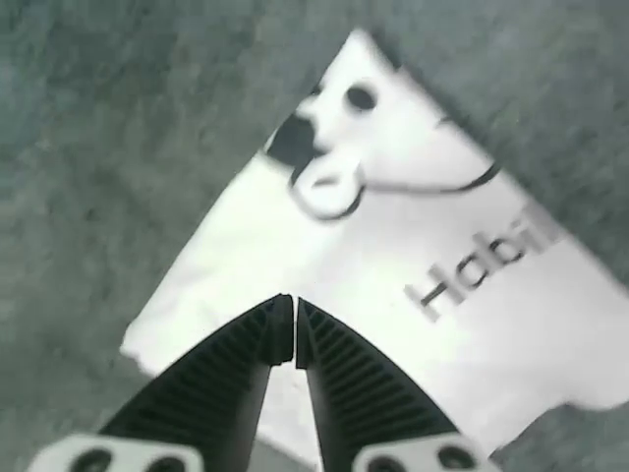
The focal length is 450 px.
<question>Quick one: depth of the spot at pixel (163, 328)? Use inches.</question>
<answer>8.3 in</answer>
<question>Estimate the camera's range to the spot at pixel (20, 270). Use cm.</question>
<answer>20.1 cm</answer>
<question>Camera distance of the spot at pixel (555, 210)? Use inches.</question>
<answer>7.6 in</answer>
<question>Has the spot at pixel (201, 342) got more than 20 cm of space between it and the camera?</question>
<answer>no</answer>
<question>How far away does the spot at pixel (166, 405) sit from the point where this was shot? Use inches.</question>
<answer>3.4 in</answer>
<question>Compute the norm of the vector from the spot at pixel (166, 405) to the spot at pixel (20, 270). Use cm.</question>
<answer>15.4 cm</answer>
